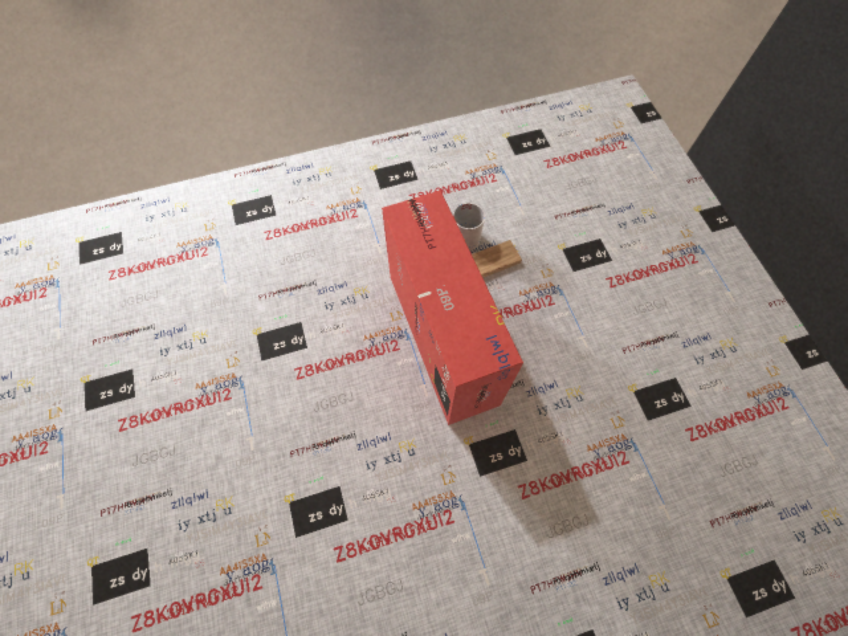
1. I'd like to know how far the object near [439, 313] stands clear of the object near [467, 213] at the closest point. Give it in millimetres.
28
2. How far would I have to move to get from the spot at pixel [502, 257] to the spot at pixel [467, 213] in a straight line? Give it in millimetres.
62
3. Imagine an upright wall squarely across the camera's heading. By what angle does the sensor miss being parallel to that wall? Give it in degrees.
66
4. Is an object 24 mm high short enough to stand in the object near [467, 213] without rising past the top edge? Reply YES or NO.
YES
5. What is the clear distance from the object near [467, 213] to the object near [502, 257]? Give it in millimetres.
8
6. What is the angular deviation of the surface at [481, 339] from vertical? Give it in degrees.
90
